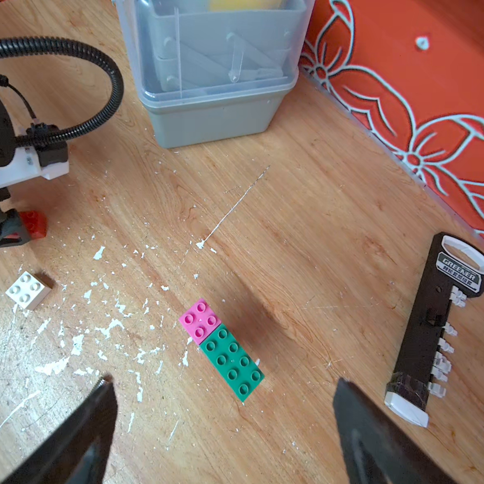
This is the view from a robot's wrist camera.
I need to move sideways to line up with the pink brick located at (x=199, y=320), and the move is 0.029 m to the left.
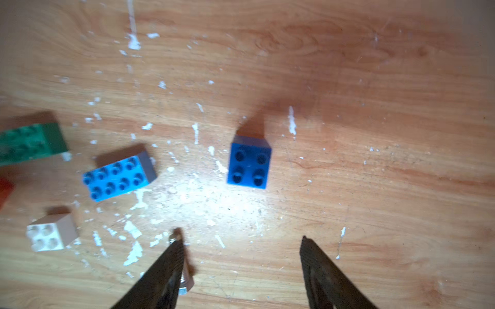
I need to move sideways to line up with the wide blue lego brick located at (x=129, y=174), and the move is 0.118 m to the left.
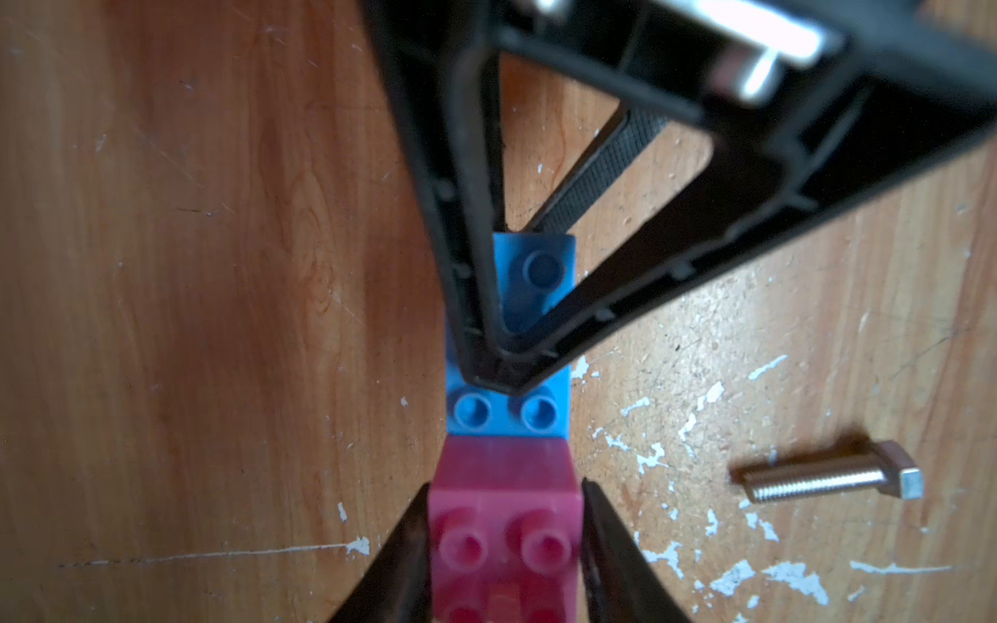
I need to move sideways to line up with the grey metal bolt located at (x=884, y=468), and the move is 0.169 m to the right.
